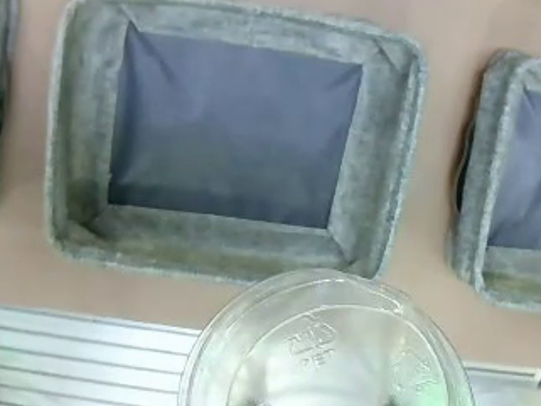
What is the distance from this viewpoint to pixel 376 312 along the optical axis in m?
0.108

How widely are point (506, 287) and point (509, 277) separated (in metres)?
0.031

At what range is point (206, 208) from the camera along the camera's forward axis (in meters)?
0.560

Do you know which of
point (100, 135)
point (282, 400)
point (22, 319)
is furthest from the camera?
point (22, 319)

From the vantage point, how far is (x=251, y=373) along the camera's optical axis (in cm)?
10.2

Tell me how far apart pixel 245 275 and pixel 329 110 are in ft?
0.536

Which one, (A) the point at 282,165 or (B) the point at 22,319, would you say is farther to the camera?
(B) the point at 22,319

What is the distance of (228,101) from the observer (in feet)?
1.751

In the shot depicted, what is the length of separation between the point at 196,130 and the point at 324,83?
12.0 cm

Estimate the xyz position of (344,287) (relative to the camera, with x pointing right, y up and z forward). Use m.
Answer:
(0.014, -0.015, 0.111)

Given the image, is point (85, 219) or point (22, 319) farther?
point (22, 319)

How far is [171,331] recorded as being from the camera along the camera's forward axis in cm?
74.6

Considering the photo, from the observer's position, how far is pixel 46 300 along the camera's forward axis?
58.0 centimetres

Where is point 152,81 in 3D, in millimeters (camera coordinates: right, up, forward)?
(-102, 107, 524)

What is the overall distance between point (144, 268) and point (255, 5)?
227mm

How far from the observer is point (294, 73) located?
52.9 centimetres

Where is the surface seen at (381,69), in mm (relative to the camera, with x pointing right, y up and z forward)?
(96, 117, 522)

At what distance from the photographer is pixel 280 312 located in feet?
0.356

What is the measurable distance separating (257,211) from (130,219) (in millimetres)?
117

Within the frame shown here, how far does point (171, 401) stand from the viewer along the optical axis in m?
0.776

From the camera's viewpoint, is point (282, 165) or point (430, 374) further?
point (282, 165)

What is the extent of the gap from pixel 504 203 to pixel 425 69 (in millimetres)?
183

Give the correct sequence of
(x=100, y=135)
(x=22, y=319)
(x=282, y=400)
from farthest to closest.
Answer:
(x=22, y=319)
(x=100, y=135)
(x=282, y=400)
